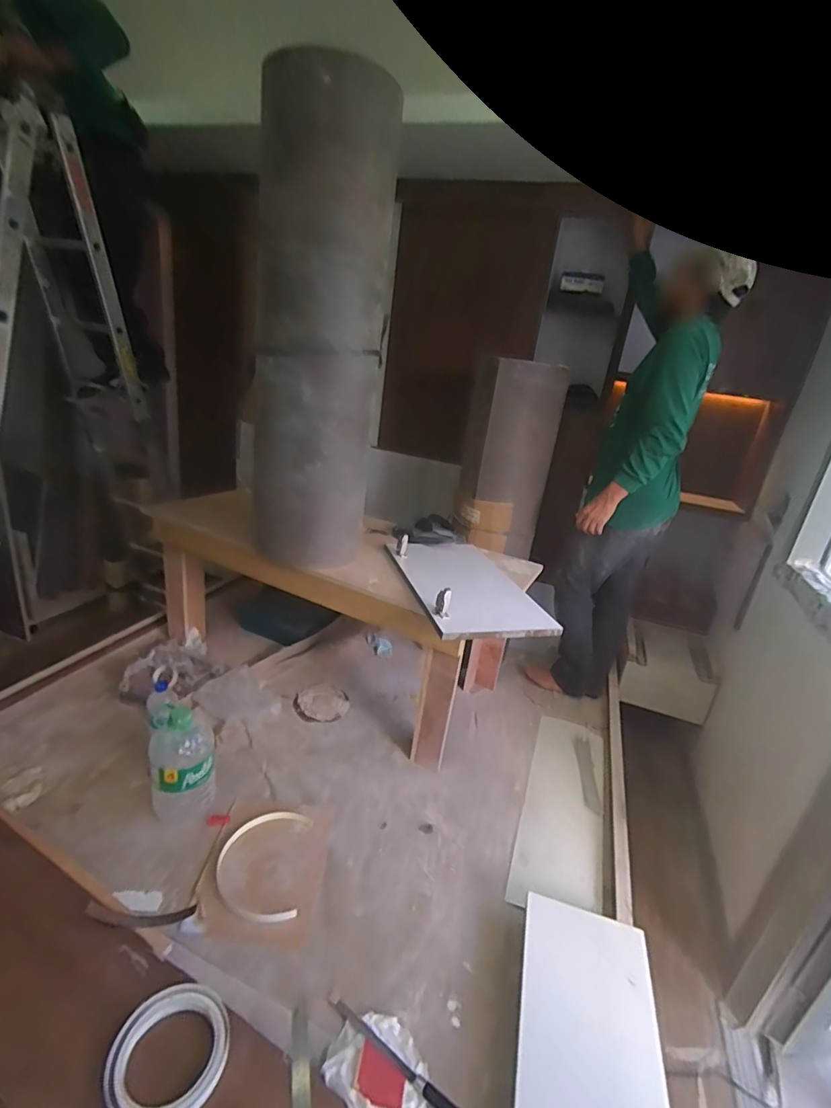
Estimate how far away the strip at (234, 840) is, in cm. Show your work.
Opposite edges: (266, 813), (266, 925)
True span ≈ 27.0 cm
Span in pixels = 925 - 813 = 112 px
Focal length ≈ 490 px
Depth = focal length · true span / span in pixels = 490 · 27.0 / 112 = 118.1 cm
